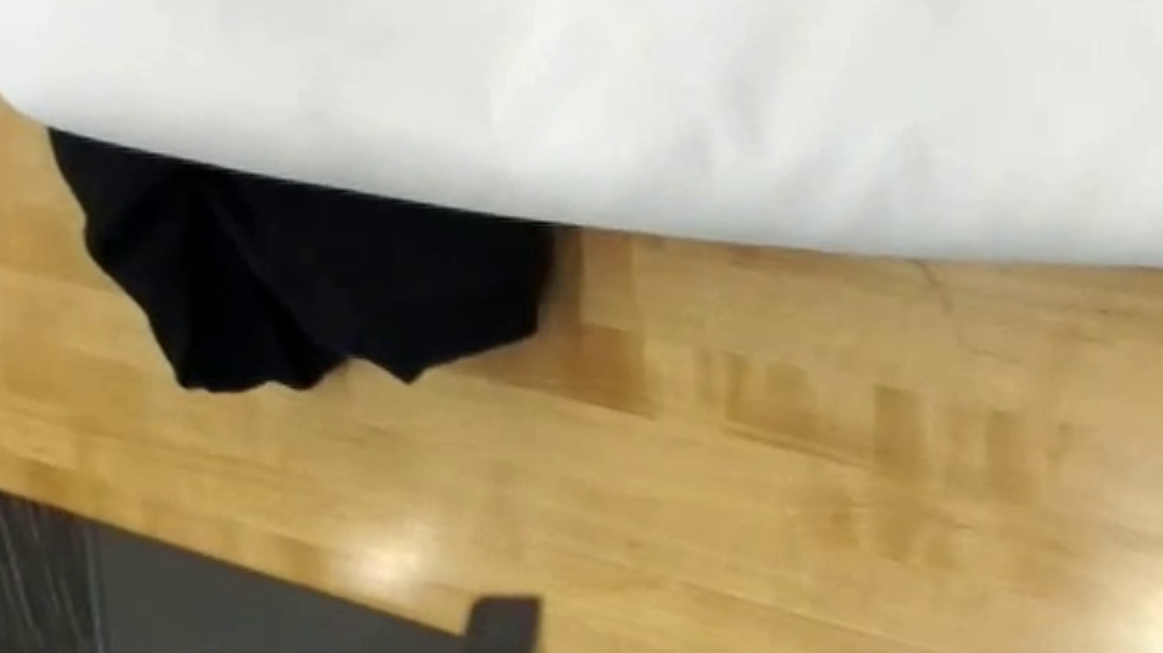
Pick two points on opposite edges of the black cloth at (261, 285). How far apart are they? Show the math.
Real size ≈ 13.4 cm
Opposite edges: (91, 252), (525, 336)
Apparent size = √((525 − 91)² + (336 − 252)²) = 442 px
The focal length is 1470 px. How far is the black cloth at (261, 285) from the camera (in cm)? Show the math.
Depth = focal length × real size ÷ apparent size = 1470 × 13.4 ÷ 442 = 44.6 cm
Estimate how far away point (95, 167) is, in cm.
43.4
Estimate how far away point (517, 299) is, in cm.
42.3
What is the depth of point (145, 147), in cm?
38.7
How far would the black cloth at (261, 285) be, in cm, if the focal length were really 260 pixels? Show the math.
Depth = focal length × real size ÷ apparent size = 260 × 13.4 ÷ 442 = 7.9 cm
